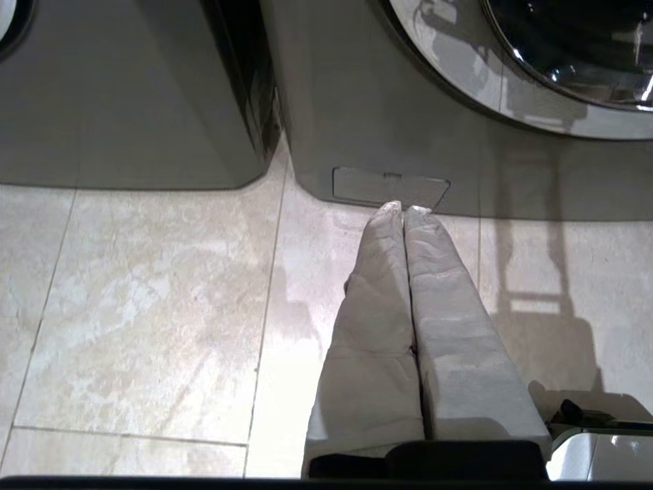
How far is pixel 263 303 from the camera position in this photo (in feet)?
2.350

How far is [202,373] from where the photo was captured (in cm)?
68.7

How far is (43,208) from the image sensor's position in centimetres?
75.5

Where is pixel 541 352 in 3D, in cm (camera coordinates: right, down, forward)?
(34.2, 17.1, 68.0)

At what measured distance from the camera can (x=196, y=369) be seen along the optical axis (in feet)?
2.260

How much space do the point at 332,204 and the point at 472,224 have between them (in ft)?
0.789

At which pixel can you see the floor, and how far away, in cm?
[129, 286], 72.3 cm

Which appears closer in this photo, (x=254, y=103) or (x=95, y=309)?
(x=254, y=103)

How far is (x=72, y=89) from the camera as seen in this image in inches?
19.00

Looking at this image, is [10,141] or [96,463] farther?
[96,463]

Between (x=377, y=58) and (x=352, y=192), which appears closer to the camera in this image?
(x=377, y=58)

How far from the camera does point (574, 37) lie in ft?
1.135

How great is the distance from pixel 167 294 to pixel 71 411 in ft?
0.699

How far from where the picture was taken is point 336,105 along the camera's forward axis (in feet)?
1.525

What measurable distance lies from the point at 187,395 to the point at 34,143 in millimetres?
401

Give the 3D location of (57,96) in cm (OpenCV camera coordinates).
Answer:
(-28.5, -15.8, 49.7)

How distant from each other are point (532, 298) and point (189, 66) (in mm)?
598

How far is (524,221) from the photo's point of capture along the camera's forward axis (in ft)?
2.434
